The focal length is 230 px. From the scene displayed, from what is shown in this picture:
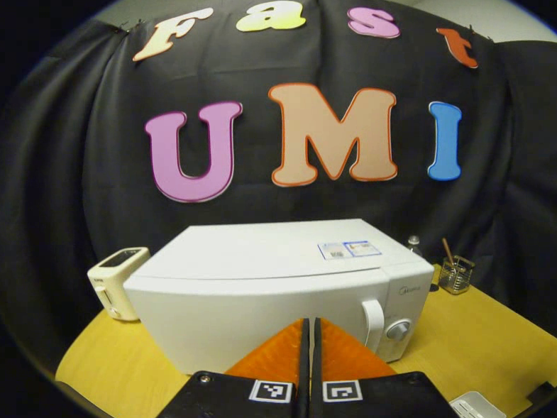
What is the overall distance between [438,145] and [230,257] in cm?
66.8

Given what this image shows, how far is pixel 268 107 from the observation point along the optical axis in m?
0.542

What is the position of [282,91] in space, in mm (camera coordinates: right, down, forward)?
(0, -349, 525)

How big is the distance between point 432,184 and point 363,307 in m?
0.557

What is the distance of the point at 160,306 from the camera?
21.2 cm

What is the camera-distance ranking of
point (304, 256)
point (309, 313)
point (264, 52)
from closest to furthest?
point (309, 313) < point (304, 256) < point (264, 52)

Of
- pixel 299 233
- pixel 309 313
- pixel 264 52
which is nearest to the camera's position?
pixel 309 313

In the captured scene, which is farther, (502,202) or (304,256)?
(502,202)

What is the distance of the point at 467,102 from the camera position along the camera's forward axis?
0.513 m

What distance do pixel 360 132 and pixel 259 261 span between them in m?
0.466

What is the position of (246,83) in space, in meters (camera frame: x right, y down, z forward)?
(-0.101, -0.391, 0.534)

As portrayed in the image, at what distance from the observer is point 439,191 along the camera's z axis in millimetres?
580

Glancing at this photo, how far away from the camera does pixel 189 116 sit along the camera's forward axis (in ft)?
1.822

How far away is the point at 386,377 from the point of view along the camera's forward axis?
2.23 inches

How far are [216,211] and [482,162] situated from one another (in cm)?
88.4

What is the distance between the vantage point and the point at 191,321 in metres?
0.216

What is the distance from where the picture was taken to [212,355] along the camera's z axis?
0.758 ft

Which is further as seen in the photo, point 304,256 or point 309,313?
point 304,256

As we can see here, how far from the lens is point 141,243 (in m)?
0.615

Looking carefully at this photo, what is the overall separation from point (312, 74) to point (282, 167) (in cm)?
31.6

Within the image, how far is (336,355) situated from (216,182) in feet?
1.810

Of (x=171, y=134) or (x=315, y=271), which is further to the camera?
(x=171, y=134)

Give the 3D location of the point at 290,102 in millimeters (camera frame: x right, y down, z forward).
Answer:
(22, -312, 528)
